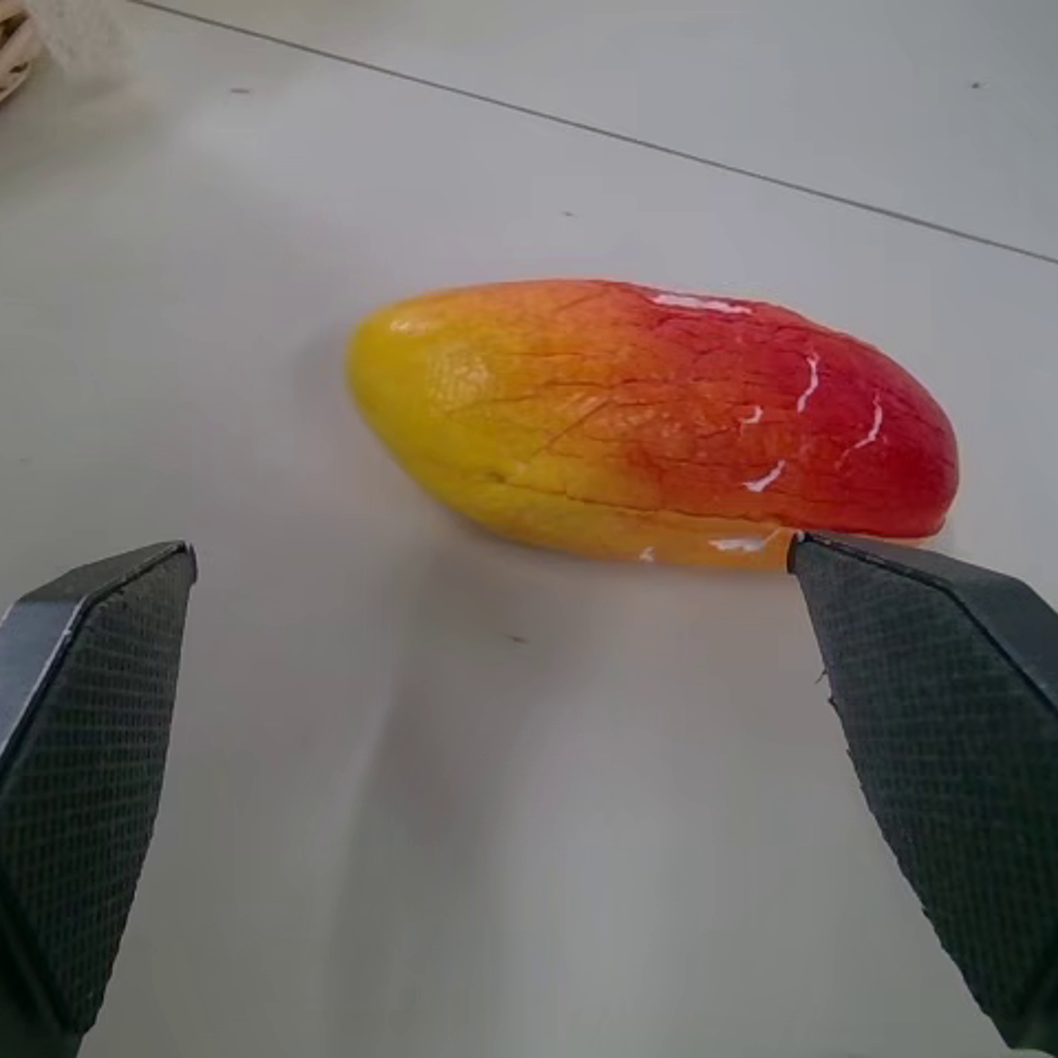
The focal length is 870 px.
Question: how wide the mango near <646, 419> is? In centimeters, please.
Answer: 4.9 centimeters or so.

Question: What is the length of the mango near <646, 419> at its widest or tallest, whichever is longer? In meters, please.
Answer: Maybe 0.109 meters.

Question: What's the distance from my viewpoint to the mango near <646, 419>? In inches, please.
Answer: Roughly 5.5 inches.

